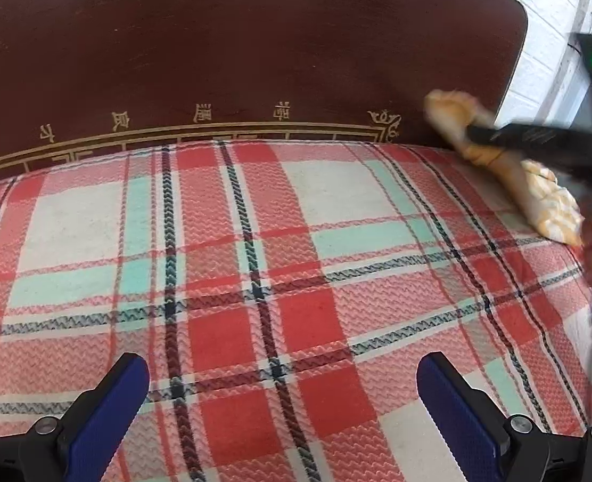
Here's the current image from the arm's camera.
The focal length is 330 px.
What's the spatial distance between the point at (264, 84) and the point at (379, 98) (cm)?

Around 11.8 centimetres.

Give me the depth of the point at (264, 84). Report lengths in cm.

Somewhere near 25.9 centimetres.

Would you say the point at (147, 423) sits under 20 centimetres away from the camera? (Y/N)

Y.

